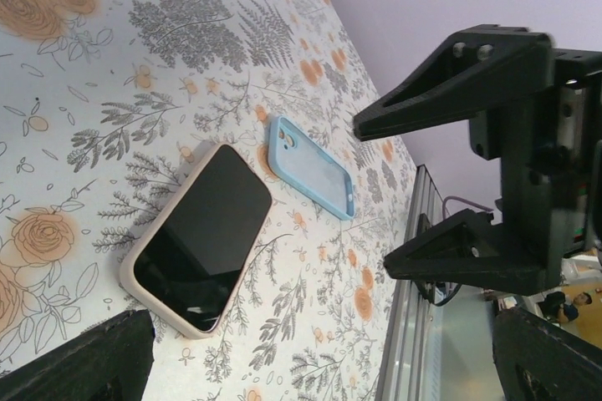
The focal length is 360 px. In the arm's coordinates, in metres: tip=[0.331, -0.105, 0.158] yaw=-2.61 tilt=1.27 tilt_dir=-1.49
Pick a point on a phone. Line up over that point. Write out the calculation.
Phone: pixel (181, 271)
Spot straight below the gripper: (65, 380)
Gap right in the picture ≈ 0.041 m
Gap up in the picture ≈ 0.066 m
Picture right, in the arm's axes = (cos(yaw), sin(yaw)) = (cos(-2.61), sin(-2.61)) = (-0.862, -0.507)
Picture up, in the arm's axes = (-sin(yaw), cos(yaw)) = (0.507, -0.862)
Move = gap right × picture right + gap up × picture up = 0.041 × (-0.862, -0.507) + 0.066 × (0.507, -0.862) = (-0.002, -0.078) m
New position = tip + move = (0.331, -0.105) + (-0.002, -0.078) = (0.329, -0.183) m
Distance to move = √((-0.002)² + (-0.078)²) = 0.078 m
Lined up before the move (within 0.02 m)? 0.078 ≥ 0.02, so no
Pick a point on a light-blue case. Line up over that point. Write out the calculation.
Light-blue case: pixel (304, 166)
Spot straight below the gripper: (65, 380)
Gap right in the picture ≈ 0.174 m
Gap up in the picture ≈ 0.245 m
Picture right, in the arm's axes = (cos(yaw), sin(yaw)) = (cos(-2.61), sin(-2.61)) = (-0.862, -0.507)
Picture up, in the arm's axes = (-sin(yaw), cos(yaw)) = (0.507, -0.862)
Move = gap right × picture right + gap up × picture up = 0.174 × (-0.862, -0.507) + 0.245 × (0.507, -0.862) = (-0.026, -0.299) m
New position = tip + move = (0.331, -0.105) + (-0.026, -0.299) = (0.305, -0.404) m
Distance to move = √((-0.026)² + (-0.299)²) = 0.300 m
Lined up before the move (within 0.02 m)? 0.300 ≥ 0.02, so no
